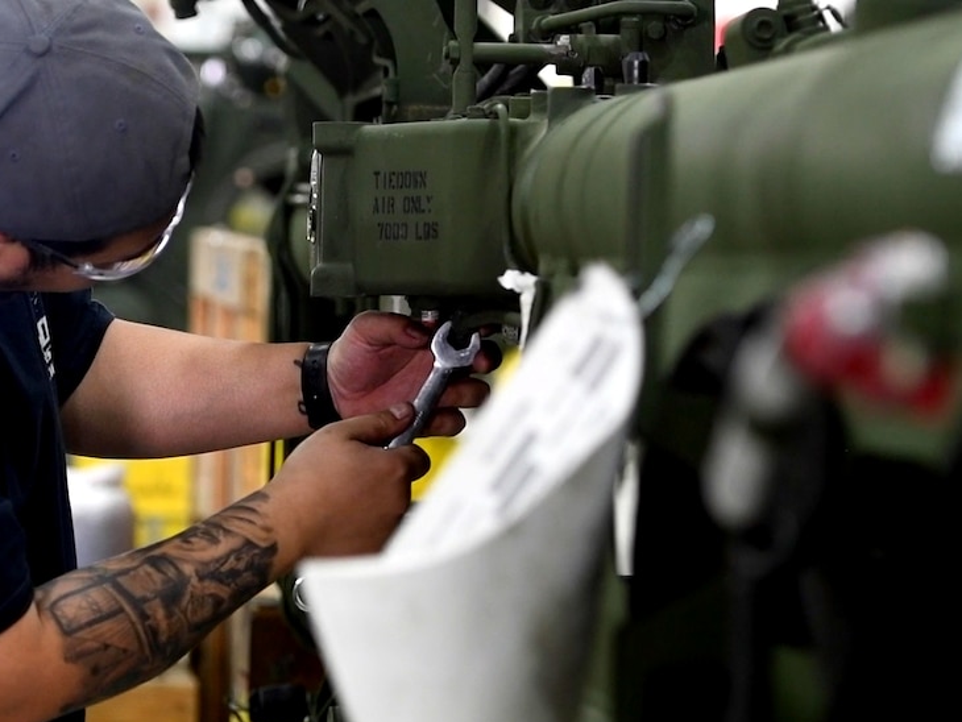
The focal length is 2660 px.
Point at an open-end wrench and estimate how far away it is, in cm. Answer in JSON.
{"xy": [436, 381], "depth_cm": 179.3}
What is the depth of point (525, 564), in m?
1.21
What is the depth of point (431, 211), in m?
1.61
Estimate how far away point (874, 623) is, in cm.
115.3
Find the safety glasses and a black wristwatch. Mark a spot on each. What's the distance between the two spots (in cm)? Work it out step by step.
Safety glasses: at (113, 266), depth ≈ 173.8 cm
Black wristwatch: at (316, 388), depth ≈ 198.2 cm
Offset across the image ≈ 15.5 cm
Depth offset = 198.2 − 173.8 = 24.4 cm
Total distance = √(offset across the image² + depth offset²) = √(15.5² + 24.4²) = 28.9 cm
